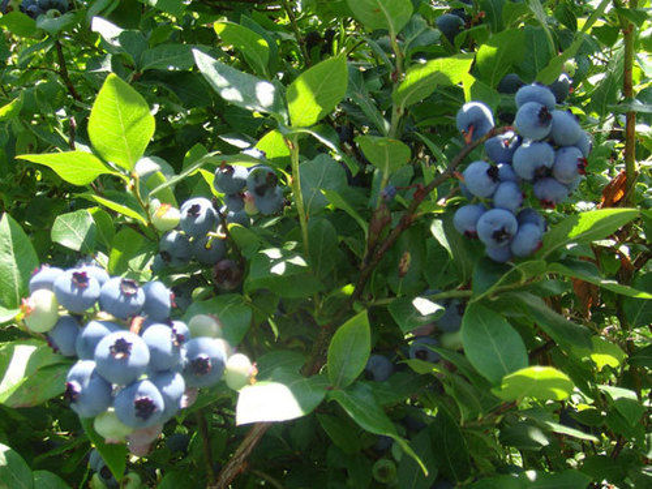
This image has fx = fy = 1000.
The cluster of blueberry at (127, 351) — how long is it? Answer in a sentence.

The longest measurement of the cluster of blueberry at (127, 351) is around 6.4cm.

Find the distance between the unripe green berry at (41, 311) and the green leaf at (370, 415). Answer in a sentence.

Measured point to point, the unripe green berry at (41, 311) and the green leaf at (370, 415) are 9.7cm apart.

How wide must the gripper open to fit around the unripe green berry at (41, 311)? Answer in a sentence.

Width-wise, the unripe green berry at (41, 311) comes in at 1.2cm.

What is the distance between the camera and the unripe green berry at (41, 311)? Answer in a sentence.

From where the picture was taken, the unripe green berry at (41, 311) is about 27.7cm away.

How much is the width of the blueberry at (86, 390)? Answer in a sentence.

Edge to edge, the blueberry at (86, 390) spans 1.5cm.

